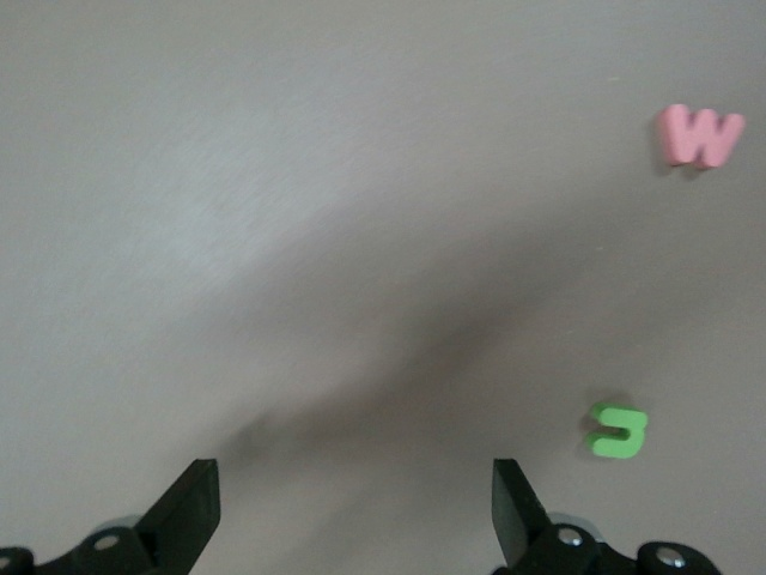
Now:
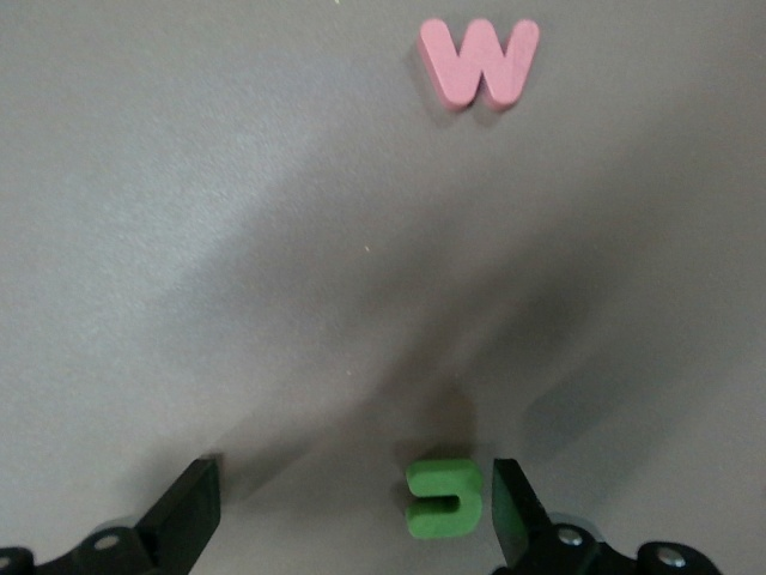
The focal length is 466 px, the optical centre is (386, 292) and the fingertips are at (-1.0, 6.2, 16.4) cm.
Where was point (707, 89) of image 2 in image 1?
out of view
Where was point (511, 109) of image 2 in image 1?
[710, 170]
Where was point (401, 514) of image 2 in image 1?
[581, 437]
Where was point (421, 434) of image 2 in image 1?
[612, 383]
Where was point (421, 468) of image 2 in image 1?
[608, 406]
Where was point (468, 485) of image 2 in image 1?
[639, 423]
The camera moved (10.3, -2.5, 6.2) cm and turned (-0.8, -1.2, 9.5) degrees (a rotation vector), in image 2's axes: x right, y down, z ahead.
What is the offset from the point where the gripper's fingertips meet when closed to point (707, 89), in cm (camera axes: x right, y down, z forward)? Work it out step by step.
Same point in image 1: out of view, so can't triangulate
Depth: about 15.3 cm
Right of the camera: about 10.7 cm
Down from the camera: about -6.8 cm
Offset = (right, down, depth) - fingertips = (10.7, -6.8, 15.3) - (-1.0, 6.2, 16.4) = (11.7, -13.0, -1.1) cm
Would closing now pinch that exact spot? no
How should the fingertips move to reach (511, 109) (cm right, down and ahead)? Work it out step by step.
Same point in image 1: (710, 170)
Lens distortion: small
With the camera's turn undone = (710, 170) rotated by (0.8, 1.2, -9.5) degrees = (700, 108)
Shift in x = 700 - 511 = 189 px
Pixels from centre = 700 - 386 = 314 px
Depth = (focal length * move right - pixels from centre * move ahead) / shift = (466 * 10.3 - 314 * 6.2) / 189 = (4799.8 - 1946.8) / 189 = 2853 / 189 = 15.1 cm
Right of the camera = (x - centre x) * depth / focal length = (511 - 386) * 15.1 / 466 = 4.1 cm
Down from the camera = (y - centre y) * depth / focal length = (109 - 292) * 15.1 / 466 = -5.9 cm
Offset = (right, down, depth) - fingertips = (4.1, -5.9, 15.1) - (-1.0, 6.2, 16.4) = (5.1, -12.1, -1.3) cm
Would closing now pinch that exact spot? no
